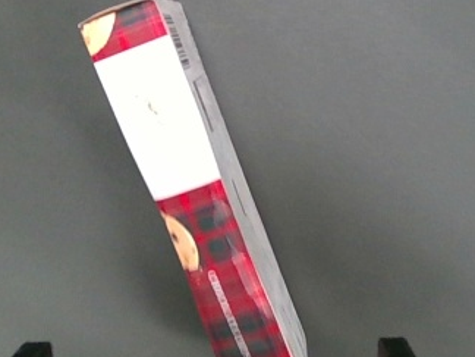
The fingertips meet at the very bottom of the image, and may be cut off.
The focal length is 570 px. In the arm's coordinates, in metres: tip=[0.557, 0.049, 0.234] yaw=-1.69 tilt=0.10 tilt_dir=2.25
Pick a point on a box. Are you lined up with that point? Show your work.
Box: pixel (197, 215)
Where the gripper would land: (254, 170)
Gap right in the image: about -0.022 m
Gap up in the image: about -0.001 m
Image right, in the arm's axes = (cos(yaw), sin(yaw)) = (cos(-1.69), sin(-1.69)) = (-0.119, -0.993)
Image up, in the arm's axes = (-sin(yaw), cos(yaw)) = (0.993, -0.119)
Move = gap right * image right + gap up * image up = -0.022 * (-0.119, -0.993) + (-0.001) * (0.993, -0.119) = (0.002, 0.022) m
New position = tip + move = (0.557, 0.049) + (0.002, 0.022) = (0.559, 0.071) m
Length of the move = sqrt(0.002^2 + 0.022^2) = 0.022 m
Lined up (within 0.02 m)? 0.022 >= 0.02, so no
